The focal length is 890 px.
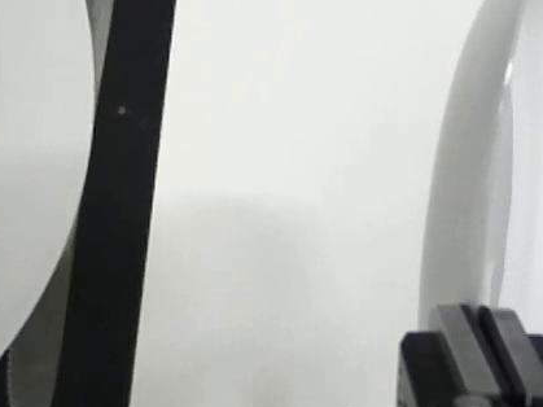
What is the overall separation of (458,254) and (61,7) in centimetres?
16.5

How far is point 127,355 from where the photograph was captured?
1.186 ft

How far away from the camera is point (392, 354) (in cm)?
49.6

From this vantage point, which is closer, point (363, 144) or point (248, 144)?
point (248, 144)

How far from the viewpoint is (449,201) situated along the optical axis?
189 mm

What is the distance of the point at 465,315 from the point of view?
0.554ft

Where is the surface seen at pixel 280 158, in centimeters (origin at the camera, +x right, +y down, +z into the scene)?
(0.5, -2.0, 40.1)

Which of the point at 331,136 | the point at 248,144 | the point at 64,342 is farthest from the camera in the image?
the point at 331,136

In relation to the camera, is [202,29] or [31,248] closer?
[31,248]

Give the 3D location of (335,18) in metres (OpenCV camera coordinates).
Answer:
(0.029, -0.084, 0.409)

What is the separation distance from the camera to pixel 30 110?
290 millimetres

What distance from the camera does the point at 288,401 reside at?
440 mm

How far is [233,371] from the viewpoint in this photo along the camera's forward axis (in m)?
0.409

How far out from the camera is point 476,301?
175 millimetres

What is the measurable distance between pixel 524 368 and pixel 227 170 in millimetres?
249

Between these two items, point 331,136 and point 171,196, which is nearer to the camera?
point 171,196

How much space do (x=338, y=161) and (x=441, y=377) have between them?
0.291 meters

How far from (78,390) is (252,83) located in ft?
0.477

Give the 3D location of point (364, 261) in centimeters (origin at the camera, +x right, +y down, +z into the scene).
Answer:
(4.9, 3.0, 45.9)

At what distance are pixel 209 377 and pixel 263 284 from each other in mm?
50

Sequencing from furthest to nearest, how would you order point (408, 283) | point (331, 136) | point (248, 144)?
point (408, 283) → point (331, 136) → point (248, 144)

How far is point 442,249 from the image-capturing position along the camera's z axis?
0.189 metres

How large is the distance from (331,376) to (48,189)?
8.53 inches
